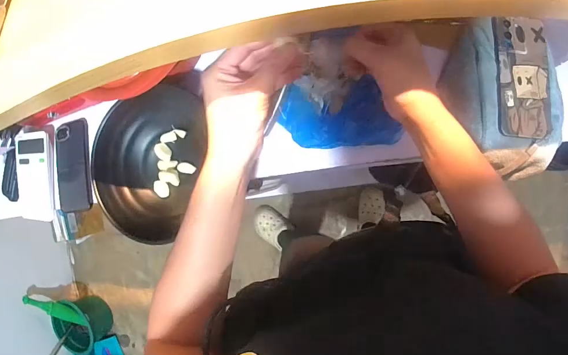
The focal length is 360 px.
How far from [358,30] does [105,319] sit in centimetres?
179.7

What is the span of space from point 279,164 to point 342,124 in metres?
0.099

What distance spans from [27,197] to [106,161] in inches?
10.08

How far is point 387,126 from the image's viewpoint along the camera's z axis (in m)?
0.382

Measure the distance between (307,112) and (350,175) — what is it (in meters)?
0.665

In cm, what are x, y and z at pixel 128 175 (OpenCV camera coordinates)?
(-22.2, -0.6, 47.4)

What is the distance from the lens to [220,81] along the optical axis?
0.296 meters

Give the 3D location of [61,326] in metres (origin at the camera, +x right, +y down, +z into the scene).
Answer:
(-1.178, 0.762, 1.480)

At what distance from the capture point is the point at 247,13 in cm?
20.9

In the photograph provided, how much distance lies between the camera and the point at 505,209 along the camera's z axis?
0.899 feet

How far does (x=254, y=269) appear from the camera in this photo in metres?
1.350

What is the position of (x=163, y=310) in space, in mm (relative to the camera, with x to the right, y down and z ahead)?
(-119, 129, 317)

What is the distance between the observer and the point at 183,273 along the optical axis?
316 millimetres

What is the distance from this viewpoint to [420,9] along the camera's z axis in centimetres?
20.9

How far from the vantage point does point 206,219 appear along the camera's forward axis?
31.4 cm

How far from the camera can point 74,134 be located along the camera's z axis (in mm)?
519

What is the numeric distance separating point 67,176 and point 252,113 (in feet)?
1.341
